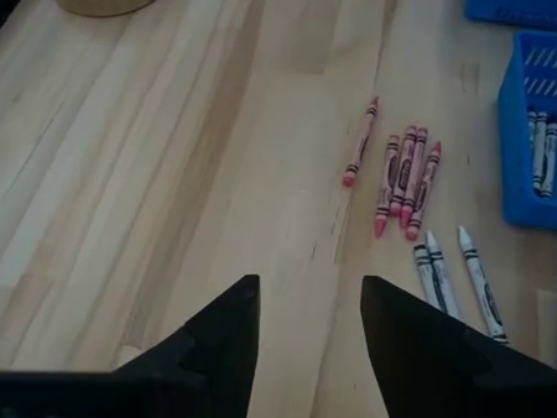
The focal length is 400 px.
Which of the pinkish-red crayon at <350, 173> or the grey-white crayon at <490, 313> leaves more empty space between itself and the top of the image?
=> the grey-white crayon
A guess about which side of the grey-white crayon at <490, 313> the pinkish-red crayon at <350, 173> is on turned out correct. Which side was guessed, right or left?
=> left
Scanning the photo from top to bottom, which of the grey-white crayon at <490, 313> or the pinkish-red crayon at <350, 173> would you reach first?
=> the pinkish-red crayon
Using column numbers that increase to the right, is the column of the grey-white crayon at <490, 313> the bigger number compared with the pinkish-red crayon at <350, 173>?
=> yes
